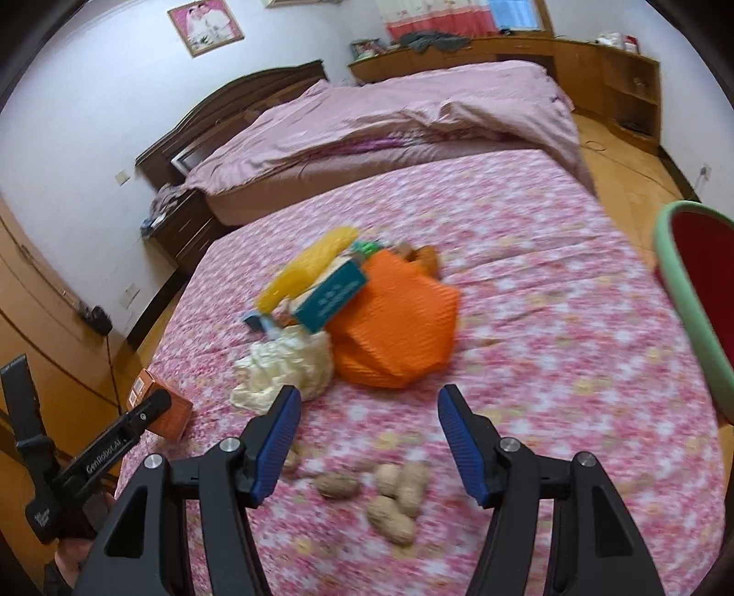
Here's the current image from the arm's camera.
### Out of the spot at pixel [247, 168] and the spot at pixel [168, 352], which one is the farther away?
the spot at pixel [247, 168]

### The spot at pixel [366, 194] nearer to the lens than the spot at pixel [468, 234]?
no

### what is distance of the spot at pixel [258, 90] to the camera
A rough figure will do.
166 cm

### Please compare the spot at pixel [520, 102] and the spot at pixel [480, 534] and say which is nearer to the camera.
the spot at pixel [480, 534]

### Q: distance between the spot at pixel [168, 352] and the spot at pixel [366, 194]? A rough figure will do.
33 cm

### Give me the direct distance from the spot at pixel [480, 534] to the spot at pixel [258, 90]. A rough figure will do.
277 cm

